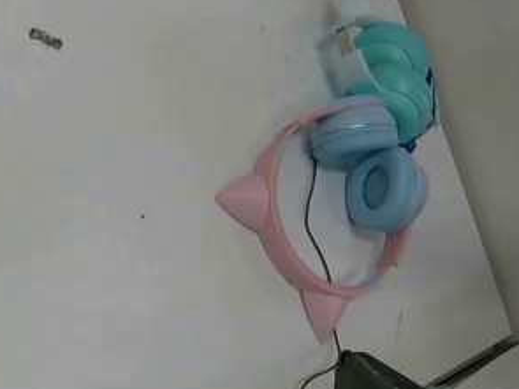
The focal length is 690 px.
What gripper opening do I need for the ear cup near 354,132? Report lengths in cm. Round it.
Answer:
5 cm
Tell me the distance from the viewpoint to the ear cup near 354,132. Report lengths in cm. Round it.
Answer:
65 cm
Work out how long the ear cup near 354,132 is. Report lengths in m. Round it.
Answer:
0.08 m
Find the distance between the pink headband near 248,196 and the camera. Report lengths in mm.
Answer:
618 mm
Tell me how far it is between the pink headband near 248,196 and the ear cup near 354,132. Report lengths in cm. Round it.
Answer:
13 cm
